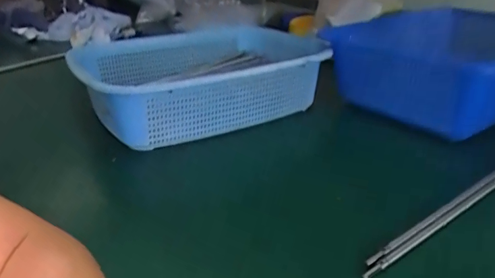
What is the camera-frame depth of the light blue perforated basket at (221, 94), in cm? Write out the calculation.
Edges: (86, 88), (333, 54)
True span parallel to the image plane ≈ 35.6 cm
Apparent span = √((333 − 86)² + (88 − 54)²) = 249 px
Focal length ≈ 430 px
Depth = focal length × true span ÷ apparent span = 430 × 35.6 ÷ 249 = 61.5 cm
